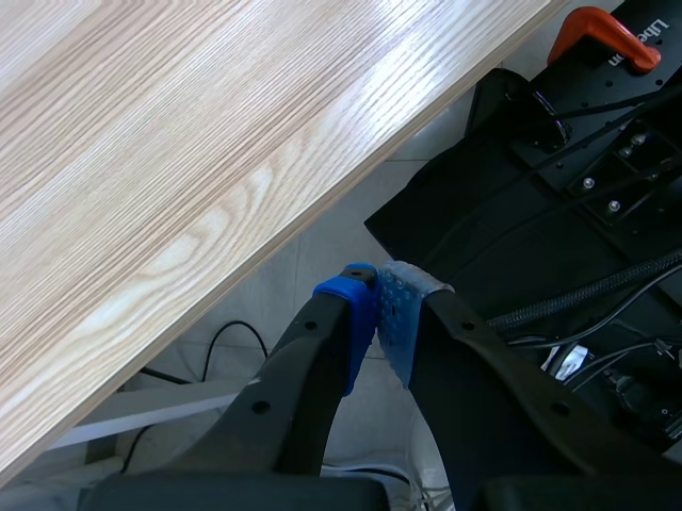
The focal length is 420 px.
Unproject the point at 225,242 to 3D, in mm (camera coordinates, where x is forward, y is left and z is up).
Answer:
(212, 60, 11)

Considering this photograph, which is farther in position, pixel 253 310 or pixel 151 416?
pixel 253 310

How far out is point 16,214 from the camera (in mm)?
247

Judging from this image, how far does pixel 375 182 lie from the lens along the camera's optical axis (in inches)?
37.76

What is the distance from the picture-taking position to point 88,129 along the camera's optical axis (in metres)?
0.247

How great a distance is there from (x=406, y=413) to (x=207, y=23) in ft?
2.609

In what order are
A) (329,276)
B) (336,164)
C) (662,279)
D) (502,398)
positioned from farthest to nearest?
(329,276) > (662,279) > (336,164) > (502,398)

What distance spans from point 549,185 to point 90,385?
39.9 centimetres

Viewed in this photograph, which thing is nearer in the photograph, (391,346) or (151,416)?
(391,346)

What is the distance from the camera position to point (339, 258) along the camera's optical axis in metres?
0.949

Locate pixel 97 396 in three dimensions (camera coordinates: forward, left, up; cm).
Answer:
(21.7, 12.9, -6.9)

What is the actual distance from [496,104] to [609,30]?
0.119 metres

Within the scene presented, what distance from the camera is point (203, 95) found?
0.763 feet

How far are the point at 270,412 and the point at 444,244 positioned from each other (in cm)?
36.5

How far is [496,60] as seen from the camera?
20.7 centimetres

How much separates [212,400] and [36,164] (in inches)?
16.37

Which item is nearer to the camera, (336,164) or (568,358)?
(336,164)

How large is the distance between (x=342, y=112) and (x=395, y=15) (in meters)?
0.059

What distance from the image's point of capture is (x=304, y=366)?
75 mm

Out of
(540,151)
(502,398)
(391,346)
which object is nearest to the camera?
(502,398)

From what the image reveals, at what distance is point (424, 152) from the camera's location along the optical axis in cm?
94.3

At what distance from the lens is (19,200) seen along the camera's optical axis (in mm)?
248

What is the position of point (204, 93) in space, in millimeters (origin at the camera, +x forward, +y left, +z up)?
(233, 79, 96)
